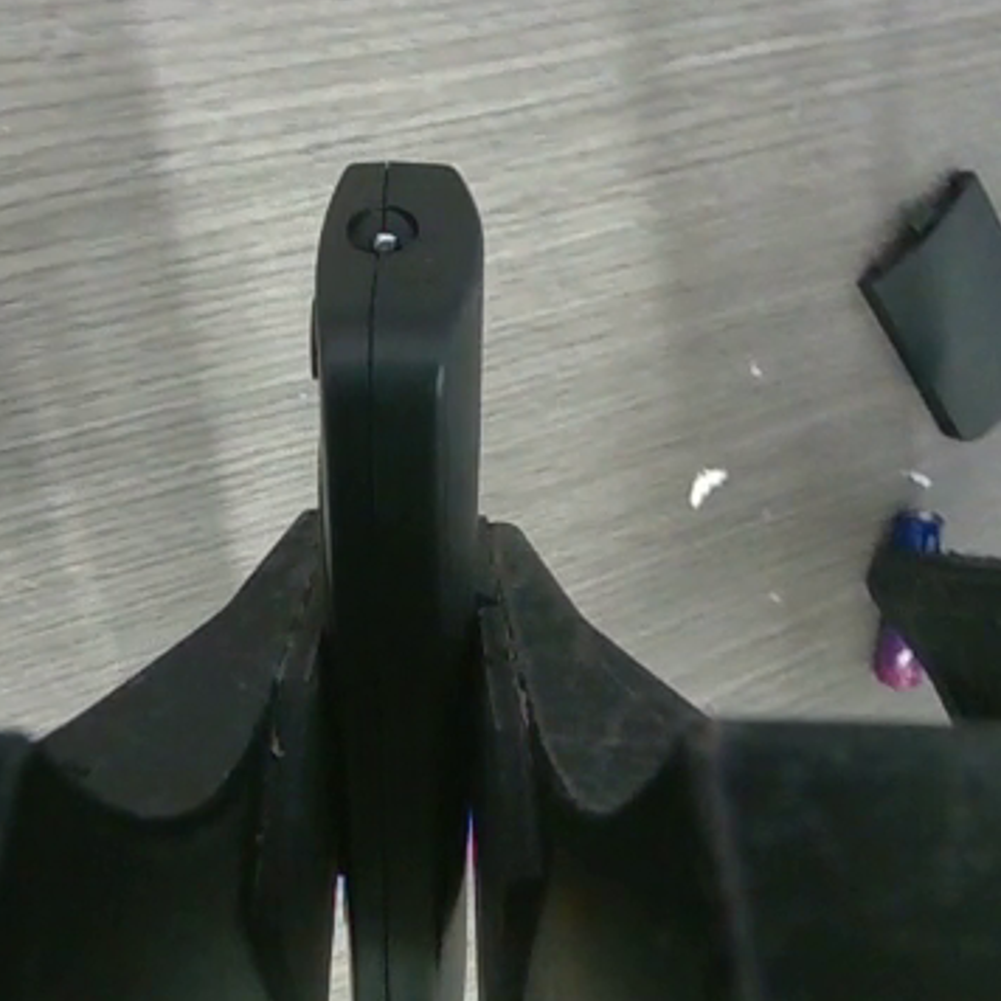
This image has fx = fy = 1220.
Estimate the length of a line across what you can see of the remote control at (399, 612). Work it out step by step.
True span ≈ 1.2 cm
Opposite edges: (326, 613), (473, 612)
Apparent span = √((473 - 326)² + (613 - 612)²) = 147 px
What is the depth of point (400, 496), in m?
0.090
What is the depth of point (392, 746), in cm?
10.1
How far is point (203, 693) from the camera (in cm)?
8.8
